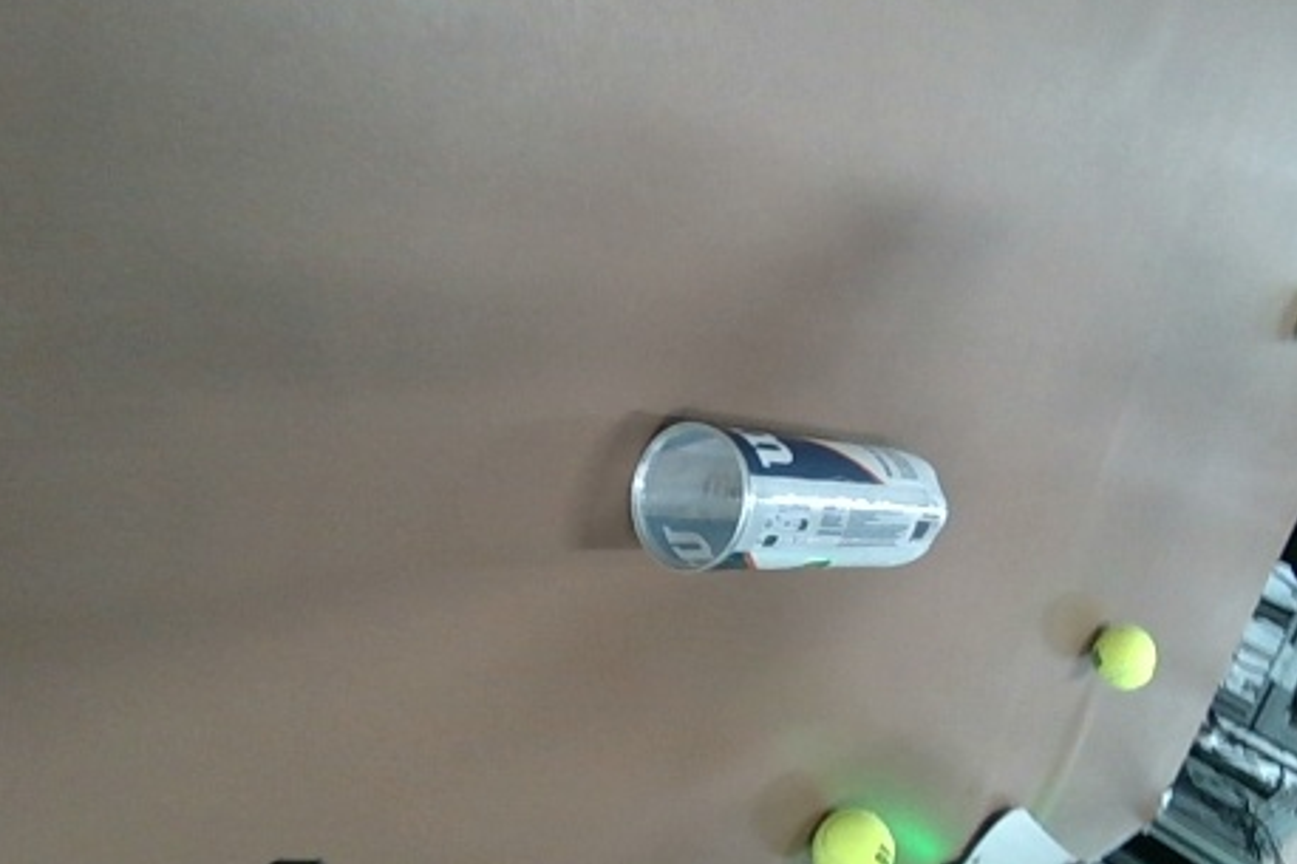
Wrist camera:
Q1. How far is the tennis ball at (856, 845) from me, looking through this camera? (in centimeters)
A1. 86.6 cm

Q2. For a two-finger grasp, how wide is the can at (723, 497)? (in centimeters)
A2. 7.2 cm

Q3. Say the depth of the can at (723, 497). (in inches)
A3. 21.8 in

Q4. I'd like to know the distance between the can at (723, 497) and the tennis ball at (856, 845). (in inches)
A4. 16.8 in

